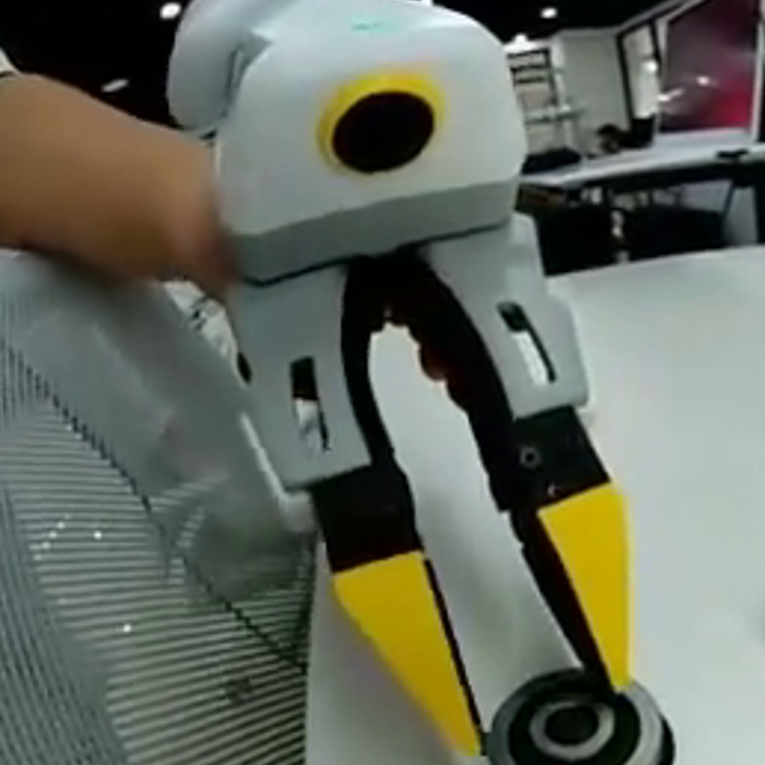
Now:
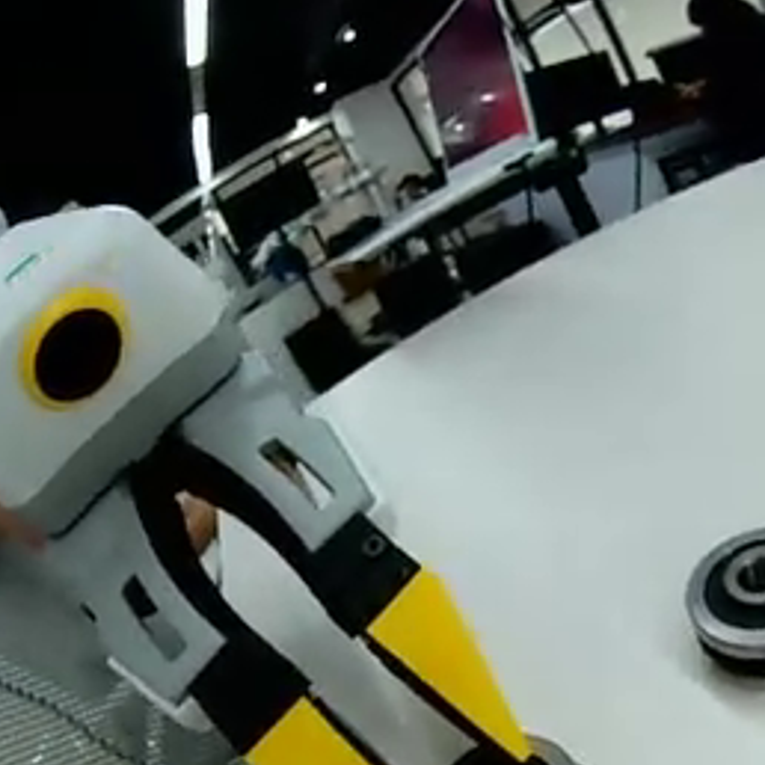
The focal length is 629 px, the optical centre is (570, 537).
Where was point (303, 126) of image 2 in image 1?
[521, 42]
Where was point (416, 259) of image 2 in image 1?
[585, 204]
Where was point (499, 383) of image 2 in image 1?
[658, 345]
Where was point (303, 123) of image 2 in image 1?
[522, 40]
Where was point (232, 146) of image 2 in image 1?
hidden
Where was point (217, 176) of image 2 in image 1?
hidden
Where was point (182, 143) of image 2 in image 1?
hidden
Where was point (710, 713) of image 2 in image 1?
out of view
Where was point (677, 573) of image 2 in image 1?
out of view
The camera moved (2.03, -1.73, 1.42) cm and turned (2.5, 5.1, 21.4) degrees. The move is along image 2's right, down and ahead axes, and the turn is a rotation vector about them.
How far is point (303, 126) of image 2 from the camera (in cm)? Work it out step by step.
Match in image 1: (521, 42)
Lens distortion: too large to triangulate
Depth ≈ 386.8 cm
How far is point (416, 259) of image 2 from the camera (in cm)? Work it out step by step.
Match in image 1: (585, 204)
Lens distortion: too large to triangulate
Depth ≈ 261.4 cm
